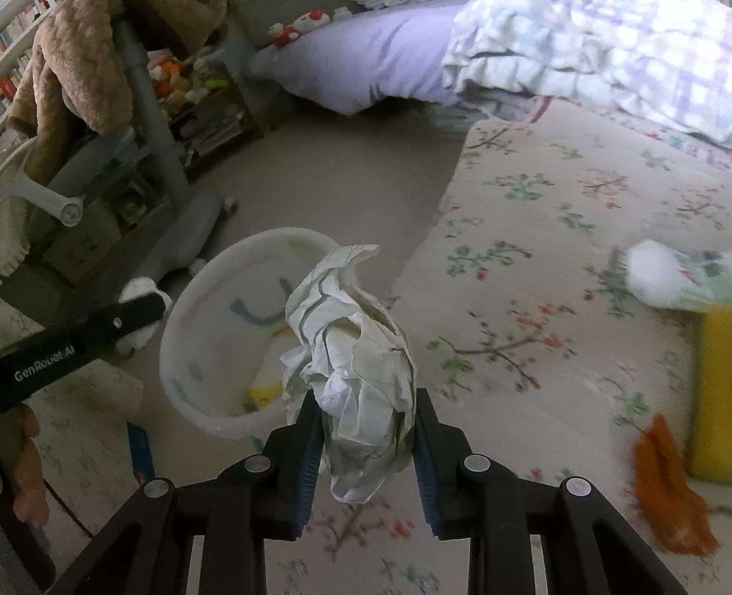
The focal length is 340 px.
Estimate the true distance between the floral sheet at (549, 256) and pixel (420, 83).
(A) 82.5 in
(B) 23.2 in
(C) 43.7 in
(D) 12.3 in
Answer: (B) 23.2 in
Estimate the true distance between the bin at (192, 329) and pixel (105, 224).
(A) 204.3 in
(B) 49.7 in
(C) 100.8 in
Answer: (B) 49.7 in
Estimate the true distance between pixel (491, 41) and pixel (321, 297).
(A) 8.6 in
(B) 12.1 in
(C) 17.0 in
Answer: (C) 17.0 in
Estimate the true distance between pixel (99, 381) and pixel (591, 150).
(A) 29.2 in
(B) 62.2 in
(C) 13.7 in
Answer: (A) 29.2 in
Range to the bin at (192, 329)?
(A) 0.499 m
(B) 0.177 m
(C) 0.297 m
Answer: (C) 0.297 m
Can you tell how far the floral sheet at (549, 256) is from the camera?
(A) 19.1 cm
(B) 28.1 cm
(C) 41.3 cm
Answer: (A) 19.1 cm
